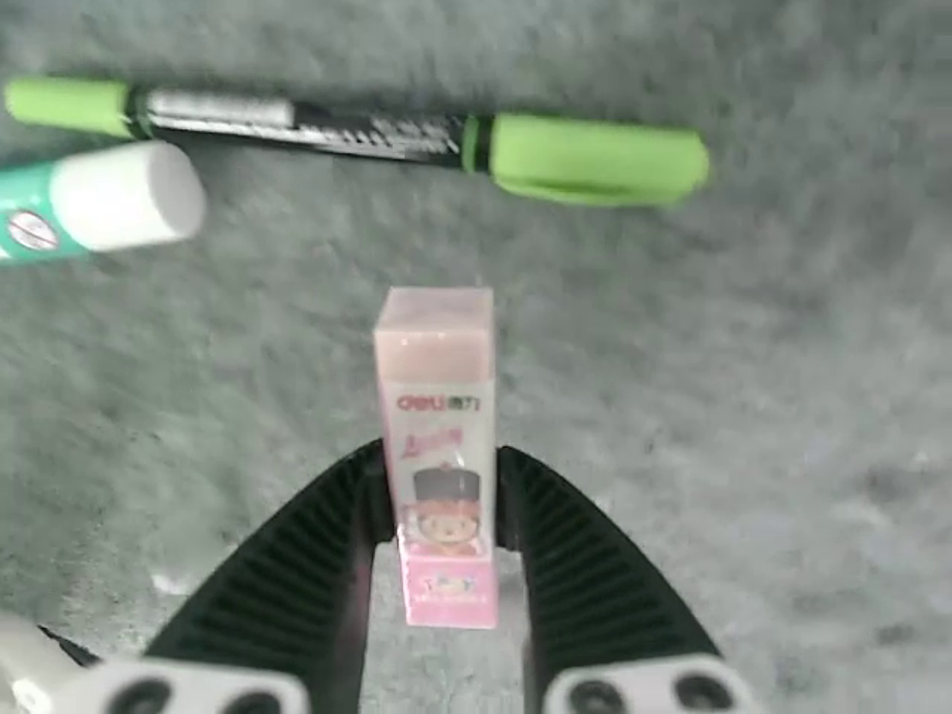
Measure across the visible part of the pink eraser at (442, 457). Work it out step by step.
True size ~ 1.9 cm
Edge pixels: (385, 459), (494, 456)
Size in pixels = sqrt((494 - 385)**2 + (459 - 456)**2) = 109 px
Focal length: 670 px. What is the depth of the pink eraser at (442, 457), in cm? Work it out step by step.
Distance from the camera = focal length * true size / size in pixels = 670 * 1.9 / 109 = 11.7 cm
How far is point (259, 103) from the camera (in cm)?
13.3
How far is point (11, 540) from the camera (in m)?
0.211
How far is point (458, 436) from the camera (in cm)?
11.3
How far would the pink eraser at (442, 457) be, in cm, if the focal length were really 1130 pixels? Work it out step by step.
Distance from the camera = focal length * true size / size in pixels = 1130 * 1.9 / 109 = 19.7 cm
